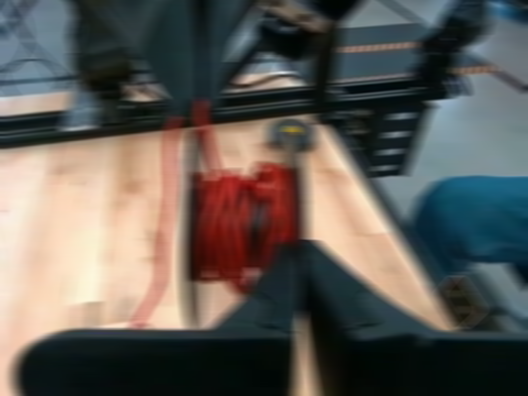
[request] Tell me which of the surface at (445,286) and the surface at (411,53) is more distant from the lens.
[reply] surface at (411,53)
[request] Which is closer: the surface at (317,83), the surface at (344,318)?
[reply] surface at (344,318)
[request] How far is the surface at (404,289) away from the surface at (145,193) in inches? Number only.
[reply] 14.5
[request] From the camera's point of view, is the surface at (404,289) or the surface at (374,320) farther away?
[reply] surface at (404,289)
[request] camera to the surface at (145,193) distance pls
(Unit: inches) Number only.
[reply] 20.4
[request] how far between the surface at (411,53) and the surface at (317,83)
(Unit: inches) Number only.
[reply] 94.7
